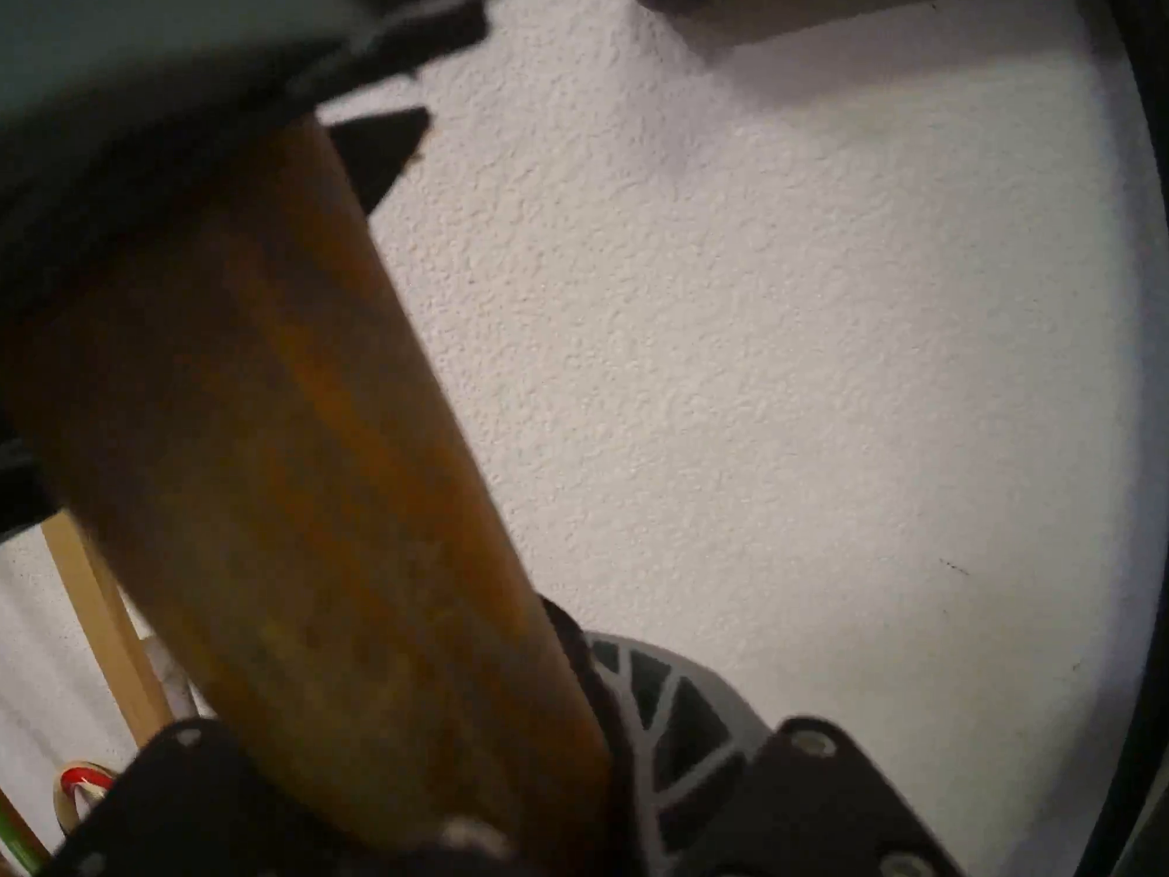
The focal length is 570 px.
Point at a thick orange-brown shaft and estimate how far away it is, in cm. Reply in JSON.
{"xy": [226, 394], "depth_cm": 5.2}
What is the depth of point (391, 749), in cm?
6.1
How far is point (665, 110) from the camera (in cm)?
19.2
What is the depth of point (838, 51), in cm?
17.1
